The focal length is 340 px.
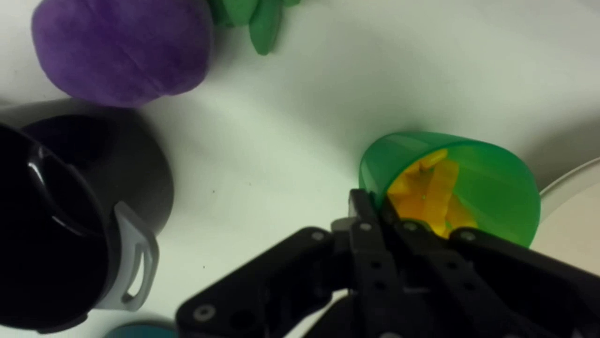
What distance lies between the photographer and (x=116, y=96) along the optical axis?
6.53 inches

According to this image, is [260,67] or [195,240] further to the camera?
[195,240]

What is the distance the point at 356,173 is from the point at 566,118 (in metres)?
0.13

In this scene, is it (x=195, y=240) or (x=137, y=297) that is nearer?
(x=137, y=297)

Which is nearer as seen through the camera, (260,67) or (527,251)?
(527,251)

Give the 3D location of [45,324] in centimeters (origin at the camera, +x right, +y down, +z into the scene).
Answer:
(-13.3, 8.1, 17.9)

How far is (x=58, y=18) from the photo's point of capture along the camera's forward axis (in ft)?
0.49

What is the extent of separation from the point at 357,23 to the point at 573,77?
0.13 metres

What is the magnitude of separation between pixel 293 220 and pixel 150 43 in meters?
0.15

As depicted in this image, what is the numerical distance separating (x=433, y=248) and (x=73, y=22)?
6.67 inches

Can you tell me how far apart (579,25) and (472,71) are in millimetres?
59

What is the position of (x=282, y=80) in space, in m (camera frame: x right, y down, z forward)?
(-0.011, -0.055, 0.211)

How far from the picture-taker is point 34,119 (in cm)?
15.8

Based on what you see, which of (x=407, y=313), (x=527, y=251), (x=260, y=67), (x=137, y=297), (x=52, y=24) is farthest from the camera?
(x=260, y=67)

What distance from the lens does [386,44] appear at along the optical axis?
20.1cm

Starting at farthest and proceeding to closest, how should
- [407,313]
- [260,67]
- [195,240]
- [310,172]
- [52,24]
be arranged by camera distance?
[195,240] → [310,172] → [260,67] → [52,24] → [407,313]

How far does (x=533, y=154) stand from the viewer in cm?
22.1

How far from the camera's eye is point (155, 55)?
0.515ft

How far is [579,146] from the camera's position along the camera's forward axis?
217 millimetres

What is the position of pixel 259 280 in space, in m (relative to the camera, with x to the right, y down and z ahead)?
(-0.012, 0.032, 0.098)

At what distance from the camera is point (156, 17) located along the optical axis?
0.493 feet

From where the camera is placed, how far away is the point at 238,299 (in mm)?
91

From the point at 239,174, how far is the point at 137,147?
6.6 centimetres
